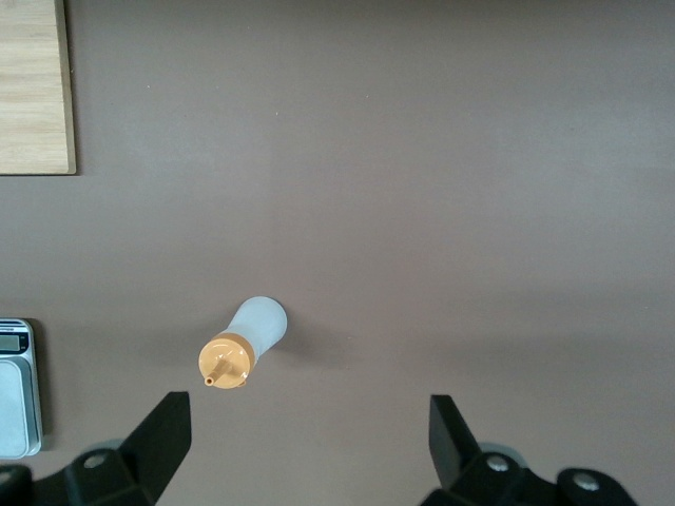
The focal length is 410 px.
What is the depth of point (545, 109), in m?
0.508
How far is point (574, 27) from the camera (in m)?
0.495
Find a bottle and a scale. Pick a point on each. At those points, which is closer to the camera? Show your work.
Bottle: at (228, 357), depth ≈ 40.3 cm
Scale: at (19, 397), depth ≈ 56.2 cm
Depths: 40.3 < 56.2
Answer: bottle
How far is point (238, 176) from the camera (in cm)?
54.0
